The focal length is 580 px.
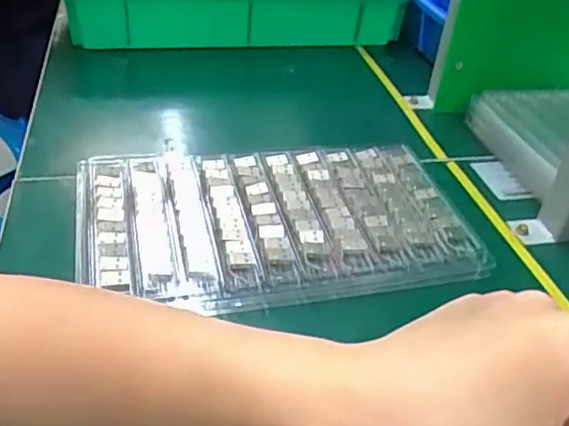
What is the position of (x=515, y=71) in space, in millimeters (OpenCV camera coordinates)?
(245, -149, 602)

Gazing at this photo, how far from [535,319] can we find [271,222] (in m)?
0.266

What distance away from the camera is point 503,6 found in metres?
0.559

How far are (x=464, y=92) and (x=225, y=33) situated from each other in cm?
30.5

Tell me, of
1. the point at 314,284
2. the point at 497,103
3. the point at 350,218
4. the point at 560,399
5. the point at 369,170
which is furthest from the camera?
the point at 497,103

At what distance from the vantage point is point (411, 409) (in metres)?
0.187

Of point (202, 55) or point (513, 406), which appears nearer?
point (513, 406)

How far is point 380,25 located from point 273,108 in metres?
0.253

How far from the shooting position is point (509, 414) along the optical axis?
0.183 m

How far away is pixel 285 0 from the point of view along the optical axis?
683 millimetres

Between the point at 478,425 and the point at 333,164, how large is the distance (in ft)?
1.110

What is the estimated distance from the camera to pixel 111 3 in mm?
663

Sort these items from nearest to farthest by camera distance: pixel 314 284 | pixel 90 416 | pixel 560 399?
pixel 560 399, pixel 90 416, pixel 314 284

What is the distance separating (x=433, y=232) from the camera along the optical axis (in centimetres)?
44.8

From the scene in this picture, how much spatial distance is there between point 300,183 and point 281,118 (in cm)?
14.5

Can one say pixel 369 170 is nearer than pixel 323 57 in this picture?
Yes

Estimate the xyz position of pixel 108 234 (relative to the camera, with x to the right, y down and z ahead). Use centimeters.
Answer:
(-12.3, 1.5, 41.0)

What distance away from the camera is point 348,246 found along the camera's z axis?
1.393 feet

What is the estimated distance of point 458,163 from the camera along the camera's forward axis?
559mm

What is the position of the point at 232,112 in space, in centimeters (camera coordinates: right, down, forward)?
(-5.4, -10.4, 60.2)

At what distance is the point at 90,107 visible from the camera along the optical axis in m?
0.607

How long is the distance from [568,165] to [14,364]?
15.87 inches
